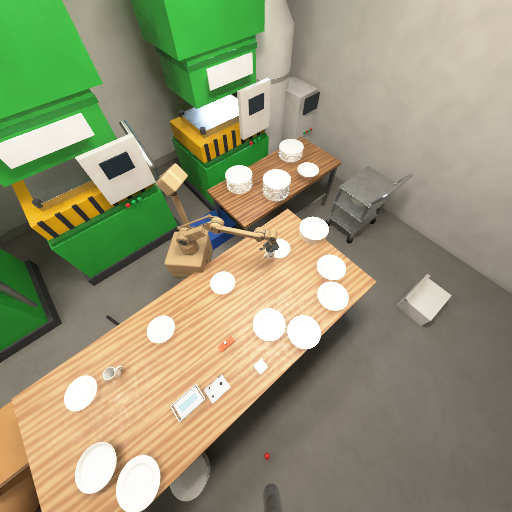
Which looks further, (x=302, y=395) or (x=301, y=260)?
(x=302, y=395)

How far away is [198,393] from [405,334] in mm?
2342

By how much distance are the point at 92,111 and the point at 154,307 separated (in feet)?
5.664

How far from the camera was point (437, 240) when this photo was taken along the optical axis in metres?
3.316

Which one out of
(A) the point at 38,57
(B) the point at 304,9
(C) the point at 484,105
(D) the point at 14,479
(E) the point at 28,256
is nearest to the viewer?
(A) the point at 38,57

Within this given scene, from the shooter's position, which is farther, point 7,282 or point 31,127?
point 7,282

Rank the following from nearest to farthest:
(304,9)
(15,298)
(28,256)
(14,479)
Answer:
(14,479), (15,298), (304,9), (28,256)

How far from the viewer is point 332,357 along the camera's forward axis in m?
2.626

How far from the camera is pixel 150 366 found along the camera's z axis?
1799mm

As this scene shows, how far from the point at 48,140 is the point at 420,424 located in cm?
406.9

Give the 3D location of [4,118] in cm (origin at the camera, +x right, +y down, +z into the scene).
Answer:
(-179.6, -98.2, 172.6)

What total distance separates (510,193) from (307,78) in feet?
9.268

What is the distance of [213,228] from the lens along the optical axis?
1.760 m

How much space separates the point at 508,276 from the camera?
287.9cm

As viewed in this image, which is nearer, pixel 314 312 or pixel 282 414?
pixel 314 312

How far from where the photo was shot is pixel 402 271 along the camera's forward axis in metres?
3.144

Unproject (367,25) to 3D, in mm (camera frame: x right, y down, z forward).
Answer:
(1178, -2436, 2555)

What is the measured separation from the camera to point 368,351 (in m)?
2.652

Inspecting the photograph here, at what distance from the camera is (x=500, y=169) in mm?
2383

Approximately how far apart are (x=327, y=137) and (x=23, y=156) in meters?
3.625

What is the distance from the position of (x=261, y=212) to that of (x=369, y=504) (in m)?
2.803

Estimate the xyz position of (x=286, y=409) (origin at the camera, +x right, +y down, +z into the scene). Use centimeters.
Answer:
(30.1, 151.7, 238.9)

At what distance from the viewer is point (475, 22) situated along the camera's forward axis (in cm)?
198.2
